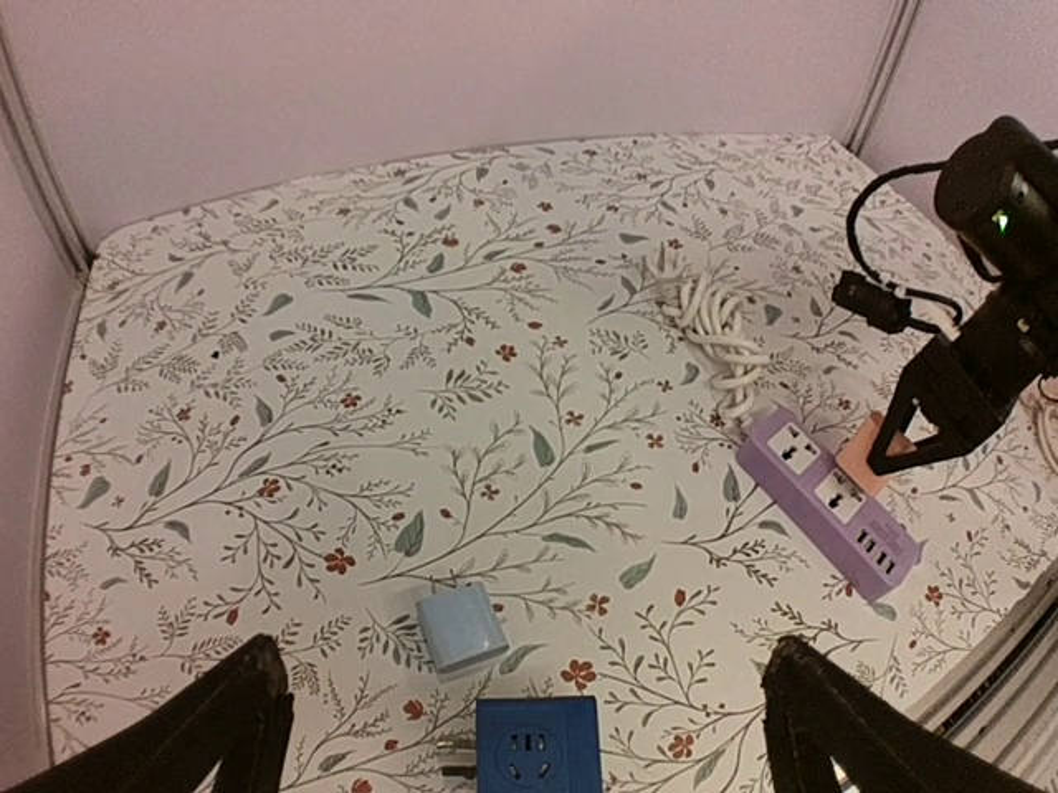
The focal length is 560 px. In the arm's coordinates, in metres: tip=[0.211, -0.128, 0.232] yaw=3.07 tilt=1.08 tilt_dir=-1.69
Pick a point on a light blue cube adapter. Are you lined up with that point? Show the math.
Light blue cube adapter: at (458, 626)
Spot straight below the gripper: (491, 725)
Offset right in the image ≈ -0.018 m
Offset up in the image ≈ 0.057 m
Image right, in the arm's axes = (cos(yaw), sin(yaw)) = (cos(3.07), sin(3.07)) = (-0.997, 0.072)
Image up, in the arm's axes = (-sin(yaw), cos(yaw)) = (-0.072, -0.997)
Move = offset right * image right + offset up * image up = -0.018 * (-0.997, 0.072) + 0.057 * (-0.072, -0.997) = (0.014, -0.058) m
Goal = tip + move = (0.211, -0.128) + (0.014, -0.058) = (0.225, -0.186) m
Length of the move = sqrt(0.014^2 + (-0.058)^2) = 0.060 m
Lined up (within 0.02 m)? 0.060 >= 0.02, so no
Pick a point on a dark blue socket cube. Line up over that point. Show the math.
Dark blue socket cube: at (538, 747)
Spot straight below the gripper: (491, 725)
Offset right in the image ≈ 0.022 m
Offset up in the image ≈ -0.010 m
Image right, in the arm's axes = (cos(yaw), sin(yaw)) = (cos(3.07), sin(3.07)) = (-0.997, 0.072)
Image up, in the arm's axes = (-sin(yaw), cos(yaw)) = (-0.072, -0.997)
Move = offset right * image right + offset up * image up = 0.022 * (-0.997, 0.072) + (-0.010) * (-0.072, -0.997) = (-0.021, 0.012) m
Goal = tip + move = (0.211, -0.128) + (-0.021, 0.012) = (0.190, -0.116) m
Length of the move = sqrt((-0.021)^2 + 0.012^2) = 0.024 m
Lined up to begin with (within 0.02 m)? 0.024 >= 0.02, so no
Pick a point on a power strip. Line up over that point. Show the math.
Power strip: at (827, 496)
Spot straight below the gripper: (491, 725)
Offset right in the image ≈ 0.231 m
Offset up in the image ≈ 0.140 m
Image right, in the arm's axes = (cos(yaw), sin(yaw)) = (cos(3.07), sin(3.07)) = (-0.997, 0.072)
Image up, in the arm's axes = (-sin(yaw), cos(yaw)) = (-0.072, -0.997)
Move = offset right * image right + offset up * image up = 0.231 * (-0.997, 0.072) + 0.140 * (-0.072, -0.997) = (-0.240, -0.123) m
Goal = tip + move = (0.211, -0.128) + (-0.240, -0.123) = (-0.029, -0.251) m
Length of the move = sqrt((-0.240)^2 + (-0.123)^2) = 0.270 m
Lined up to begin with (within 0.02 m)? 0.270 >= 0.02, so no
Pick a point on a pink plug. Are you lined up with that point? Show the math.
Pink plug: at (860, 448)
Spot straight below the gripper: (491, 725)
Offset right in the image ≈ 0.244 m
Offset up in the image ≈ 0.159 m
Image right, in the arm's axes = (cos(yaw), sin(yaw)) = (cos(3.07), sin(3.07)) = (-0.997, 0.072)
Image up, in the arm's axes = (-sin(yaw), cos(yaw)) = (-0.072, -0.997)
Move = offset right * image right + offset up * image up = 0.244 * (-0.997, 0.072) + 0.159 * (-0.072, -0.997) = (-0.255, -0.141) m
Goal = tip + move = (0.211, -0.128) + (-0.255, -0.141) = (-0.044, -0.269) m
Length of the move = sqrt((-0.255)^2 + (-0.141)^2) = 0.291 m
Lined up (within 0.02 m)? 0.291 >= 0.02, so no
